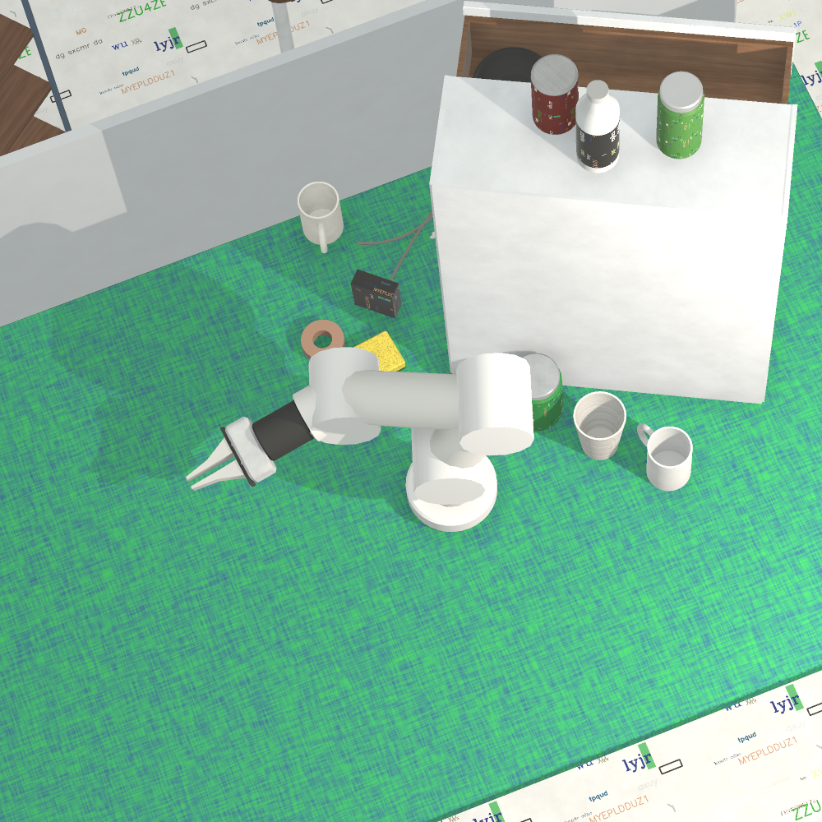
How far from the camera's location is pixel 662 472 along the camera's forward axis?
4.70m

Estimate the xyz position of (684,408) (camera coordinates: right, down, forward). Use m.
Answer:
(0.438, -0.003, 4.824)

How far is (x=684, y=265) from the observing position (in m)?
4.39

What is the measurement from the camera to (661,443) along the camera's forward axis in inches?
187.39

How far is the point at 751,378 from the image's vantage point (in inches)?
186.34

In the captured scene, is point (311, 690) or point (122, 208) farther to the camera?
point (122, 208)

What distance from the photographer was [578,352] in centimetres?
472.5

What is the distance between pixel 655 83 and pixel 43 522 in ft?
3.97

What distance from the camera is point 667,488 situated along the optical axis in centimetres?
476.1

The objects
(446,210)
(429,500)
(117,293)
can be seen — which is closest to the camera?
(446,210)

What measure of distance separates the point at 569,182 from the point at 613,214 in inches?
3.14

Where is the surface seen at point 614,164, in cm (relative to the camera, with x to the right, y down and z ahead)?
(28.8, -34.8, 426.0)

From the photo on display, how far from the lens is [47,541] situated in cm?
479.7

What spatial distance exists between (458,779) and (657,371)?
717mm

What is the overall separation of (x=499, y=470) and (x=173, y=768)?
0.70 meters

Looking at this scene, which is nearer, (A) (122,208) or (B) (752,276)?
(B) (752,276)

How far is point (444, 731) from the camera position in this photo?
4.63m

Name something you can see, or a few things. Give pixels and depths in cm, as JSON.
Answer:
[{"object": "mug", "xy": [320, 214], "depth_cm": 499.5}, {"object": "can", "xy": [554, 94], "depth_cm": 417.8}]
